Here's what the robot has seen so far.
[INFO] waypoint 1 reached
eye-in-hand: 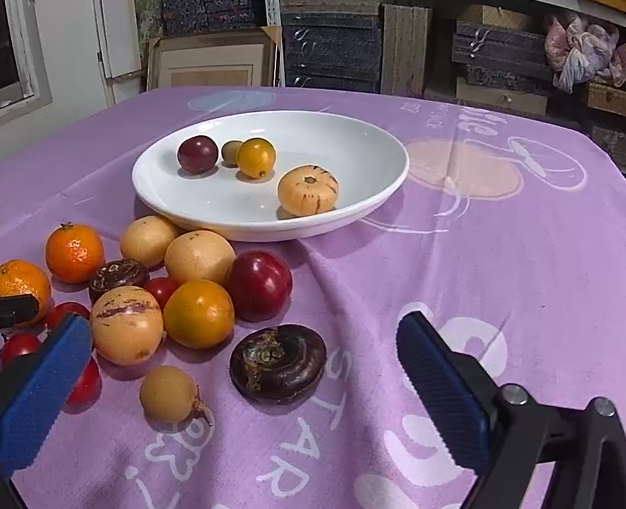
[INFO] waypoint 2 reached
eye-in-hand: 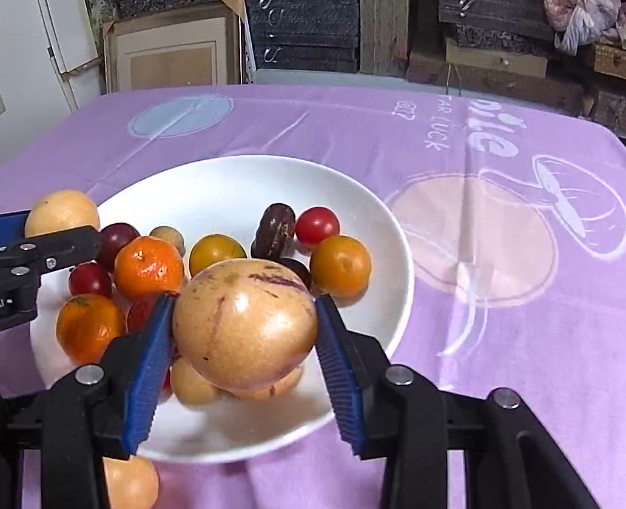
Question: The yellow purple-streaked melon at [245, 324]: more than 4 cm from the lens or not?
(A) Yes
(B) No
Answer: A

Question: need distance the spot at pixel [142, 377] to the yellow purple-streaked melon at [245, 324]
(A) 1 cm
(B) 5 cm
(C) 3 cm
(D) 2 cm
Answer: C

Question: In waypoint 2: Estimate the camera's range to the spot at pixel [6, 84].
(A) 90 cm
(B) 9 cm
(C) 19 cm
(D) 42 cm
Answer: A

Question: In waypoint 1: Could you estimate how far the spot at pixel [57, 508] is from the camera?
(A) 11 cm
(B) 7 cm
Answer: A

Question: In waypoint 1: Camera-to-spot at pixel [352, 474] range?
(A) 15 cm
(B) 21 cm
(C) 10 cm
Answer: A

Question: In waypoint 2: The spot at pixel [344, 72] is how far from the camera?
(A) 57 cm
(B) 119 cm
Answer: B

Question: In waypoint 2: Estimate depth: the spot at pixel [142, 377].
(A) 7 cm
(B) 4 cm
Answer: A

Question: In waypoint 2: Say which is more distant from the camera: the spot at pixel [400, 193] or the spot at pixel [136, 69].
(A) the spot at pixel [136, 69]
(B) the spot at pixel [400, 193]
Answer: A

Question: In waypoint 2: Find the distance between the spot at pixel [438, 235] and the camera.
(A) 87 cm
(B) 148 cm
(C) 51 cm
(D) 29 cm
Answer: D

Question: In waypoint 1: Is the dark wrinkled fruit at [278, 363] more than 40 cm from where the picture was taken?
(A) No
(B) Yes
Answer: A

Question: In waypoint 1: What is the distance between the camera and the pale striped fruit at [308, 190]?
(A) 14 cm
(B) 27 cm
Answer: B

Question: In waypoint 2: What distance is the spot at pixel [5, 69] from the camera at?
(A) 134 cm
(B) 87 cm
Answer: B

